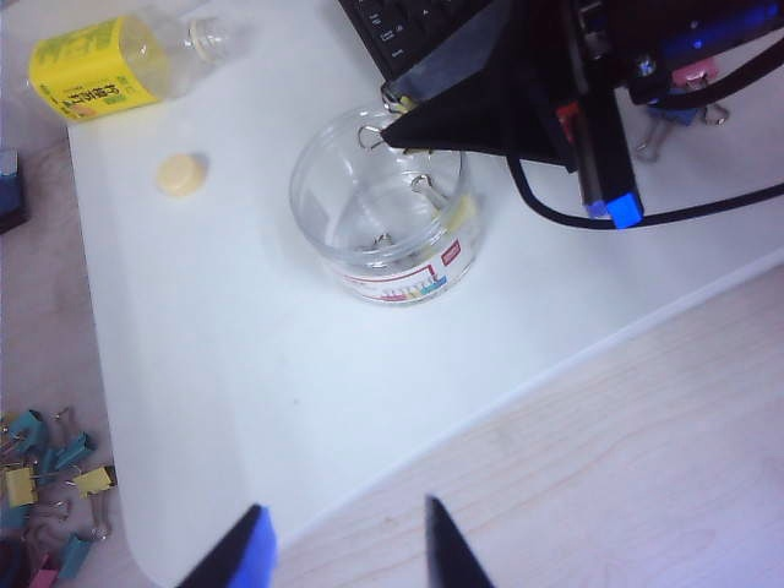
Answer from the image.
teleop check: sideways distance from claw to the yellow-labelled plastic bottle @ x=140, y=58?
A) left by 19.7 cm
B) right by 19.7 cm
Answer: A
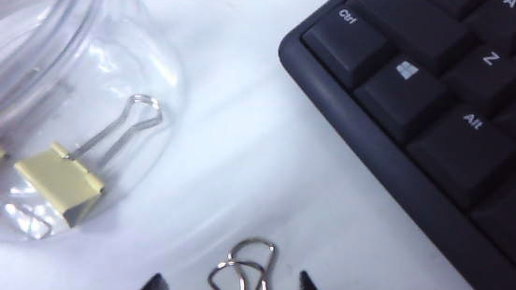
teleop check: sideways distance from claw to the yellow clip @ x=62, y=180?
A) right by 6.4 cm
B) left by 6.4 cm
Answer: B
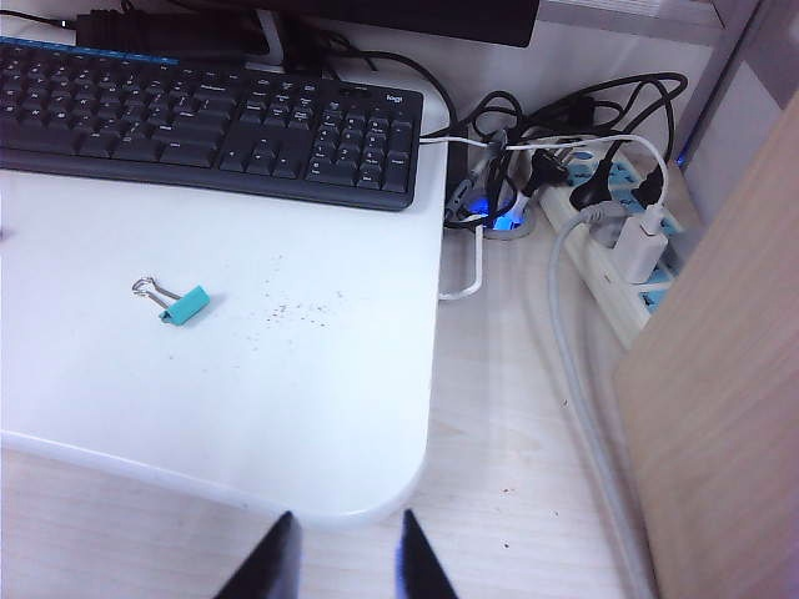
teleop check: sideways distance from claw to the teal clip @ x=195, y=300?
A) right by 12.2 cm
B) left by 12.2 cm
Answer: B
